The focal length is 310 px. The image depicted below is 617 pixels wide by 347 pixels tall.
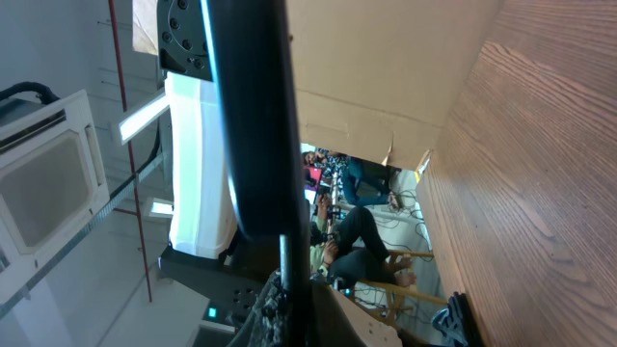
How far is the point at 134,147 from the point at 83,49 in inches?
45.53

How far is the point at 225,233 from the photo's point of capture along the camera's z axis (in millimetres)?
299

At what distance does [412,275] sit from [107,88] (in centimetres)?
352.5

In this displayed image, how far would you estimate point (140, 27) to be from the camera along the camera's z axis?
0.754 m

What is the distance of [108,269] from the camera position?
3891mm

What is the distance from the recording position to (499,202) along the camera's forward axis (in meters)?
0.505

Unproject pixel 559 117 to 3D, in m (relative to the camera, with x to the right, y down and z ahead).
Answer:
(0.346, -0.075, 0.422)

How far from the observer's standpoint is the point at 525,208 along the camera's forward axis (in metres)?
0.444

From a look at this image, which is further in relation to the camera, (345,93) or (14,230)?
(14,230)

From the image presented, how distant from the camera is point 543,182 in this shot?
0.423 meters

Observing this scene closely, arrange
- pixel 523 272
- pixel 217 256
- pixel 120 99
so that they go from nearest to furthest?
pixel 217 256, pixel 523 272, pixel 120 99

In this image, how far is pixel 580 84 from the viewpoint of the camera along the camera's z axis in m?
0.401

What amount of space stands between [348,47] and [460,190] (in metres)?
0.408

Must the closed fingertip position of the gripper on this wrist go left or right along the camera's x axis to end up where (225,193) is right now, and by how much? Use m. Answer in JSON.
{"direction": "left", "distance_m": 0.070}

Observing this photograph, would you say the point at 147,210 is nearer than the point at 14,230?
No

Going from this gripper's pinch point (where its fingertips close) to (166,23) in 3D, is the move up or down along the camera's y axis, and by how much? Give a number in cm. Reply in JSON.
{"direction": "up", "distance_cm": 13.0}

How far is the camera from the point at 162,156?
12.929ft

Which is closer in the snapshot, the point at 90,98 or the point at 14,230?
the point at 14,230

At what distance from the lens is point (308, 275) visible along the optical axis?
0.246ft

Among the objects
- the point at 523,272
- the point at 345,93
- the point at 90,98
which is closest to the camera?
the point at 523,272

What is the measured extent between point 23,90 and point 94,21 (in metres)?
1.265

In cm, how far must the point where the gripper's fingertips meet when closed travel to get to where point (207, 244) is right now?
22.7

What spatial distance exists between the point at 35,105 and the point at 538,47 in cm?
265.5

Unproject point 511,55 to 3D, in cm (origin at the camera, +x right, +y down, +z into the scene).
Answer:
(37.9, -21.5, 57.1)

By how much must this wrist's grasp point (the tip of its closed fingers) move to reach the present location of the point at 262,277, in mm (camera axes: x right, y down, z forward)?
(-43, 71, 220)

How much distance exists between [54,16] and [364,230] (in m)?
3.130

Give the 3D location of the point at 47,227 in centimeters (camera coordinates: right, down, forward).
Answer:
(-180.9, 39.1, 216.9)
